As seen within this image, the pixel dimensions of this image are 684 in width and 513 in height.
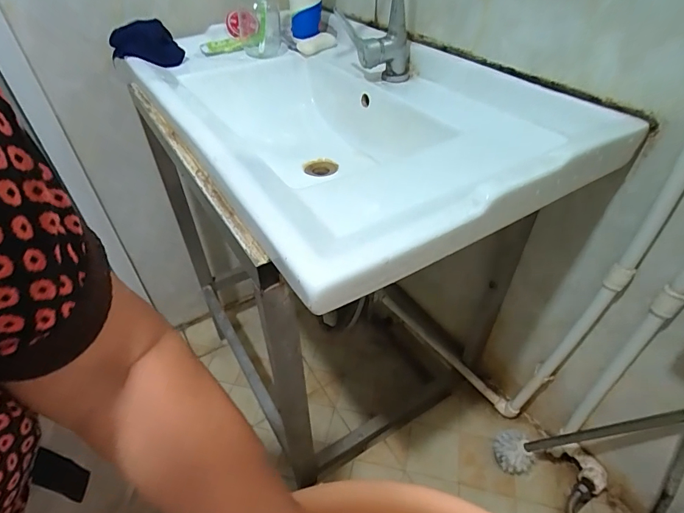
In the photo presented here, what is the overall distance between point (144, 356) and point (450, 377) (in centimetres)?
88.8

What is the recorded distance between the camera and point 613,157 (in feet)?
1.554

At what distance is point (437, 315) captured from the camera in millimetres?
1025

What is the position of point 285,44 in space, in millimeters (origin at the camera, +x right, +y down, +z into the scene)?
(-118, -442, 831)

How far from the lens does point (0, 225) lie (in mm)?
171

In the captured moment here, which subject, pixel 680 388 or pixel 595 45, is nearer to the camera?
pixel 595 45

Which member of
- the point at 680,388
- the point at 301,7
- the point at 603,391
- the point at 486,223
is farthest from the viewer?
the point at 301,7

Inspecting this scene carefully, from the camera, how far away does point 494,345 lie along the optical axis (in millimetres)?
878

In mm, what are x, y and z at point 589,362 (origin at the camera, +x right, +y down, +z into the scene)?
(430, 184, 702)

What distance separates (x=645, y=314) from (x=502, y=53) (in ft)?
1.414

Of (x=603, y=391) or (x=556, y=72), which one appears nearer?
(x=556, y=72)

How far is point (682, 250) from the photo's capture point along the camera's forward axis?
510mm

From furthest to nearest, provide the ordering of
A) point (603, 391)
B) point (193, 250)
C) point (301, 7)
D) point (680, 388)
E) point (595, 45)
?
point (193, 250) > point (301, 7) > point (603, 391) > point (680, 388) > point (595, 45)

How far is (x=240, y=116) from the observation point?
31.62 inches

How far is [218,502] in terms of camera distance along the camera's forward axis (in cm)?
24.9

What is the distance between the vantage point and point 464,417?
2.893 ft

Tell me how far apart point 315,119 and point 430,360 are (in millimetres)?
723

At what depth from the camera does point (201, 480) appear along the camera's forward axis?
0.810ft

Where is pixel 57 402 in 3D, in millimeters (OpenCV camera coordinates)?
(-170, 87, 235)

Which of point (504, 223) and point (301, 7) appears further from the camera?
point (301, 7)

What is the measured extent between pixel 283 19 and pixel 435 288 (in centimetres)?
67.3

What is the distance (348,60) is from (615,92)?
44.1 cm

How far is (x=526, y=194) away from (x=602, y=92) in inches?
10.03
